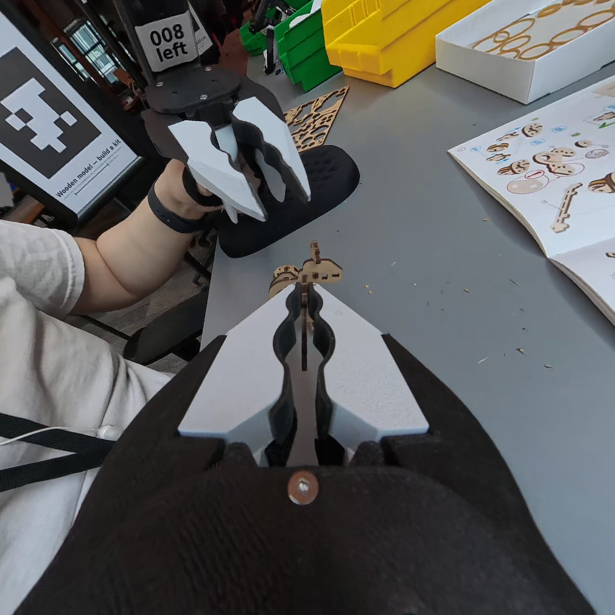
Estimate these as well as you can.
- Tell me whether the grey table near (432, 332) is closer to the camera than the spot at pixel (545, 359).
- no
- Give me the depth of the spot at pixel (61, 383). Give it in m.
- about 0.228 m
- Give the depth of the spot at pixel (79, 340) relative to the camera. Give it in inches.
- about 10.6 in
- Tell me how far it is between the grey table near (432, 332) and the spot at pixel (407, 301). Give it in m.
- about 0.029 m
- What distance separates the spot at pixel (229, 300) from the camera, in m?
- about 0.269 m
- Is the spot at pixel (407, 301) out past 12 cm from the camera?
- yes
